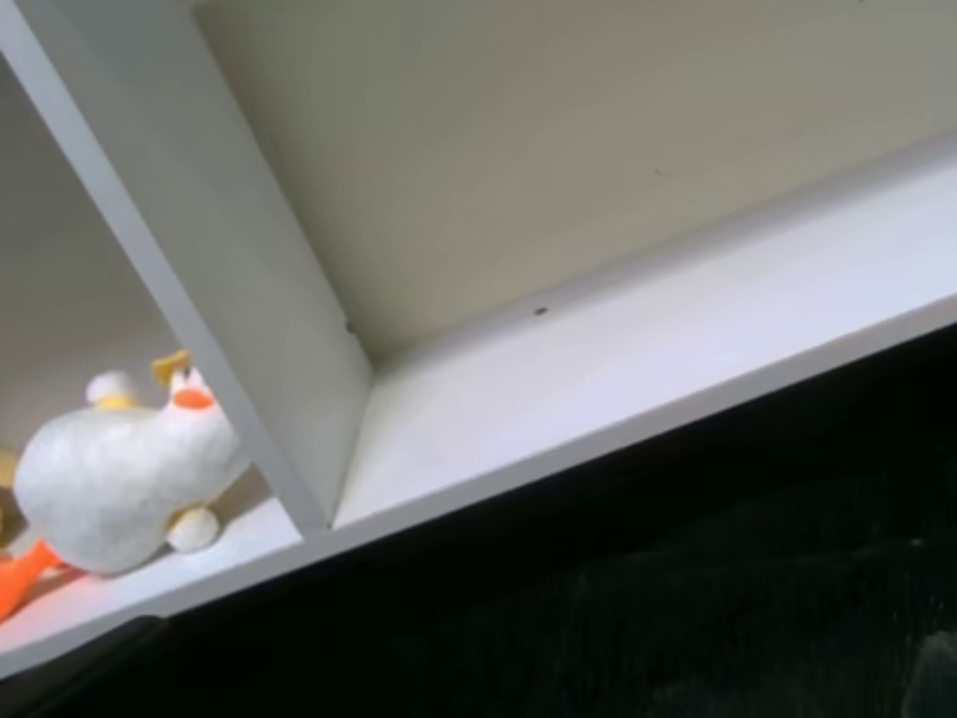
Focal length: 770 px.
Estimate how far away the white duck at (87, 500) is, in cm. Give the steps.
Physical span ≈ 7.5 cm
Edges: (57, 419), (114, 572)
Apparent span = √((114 − 57)² + (572 − 419)²) = 163 px
Depth = focal length × physical span / apparent span = 770 × 7.5 / 163 = 35.4 cm
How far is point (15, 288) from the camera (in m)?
0.43
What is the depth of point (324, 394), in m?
0.37
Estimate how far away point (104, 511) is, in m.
0.34
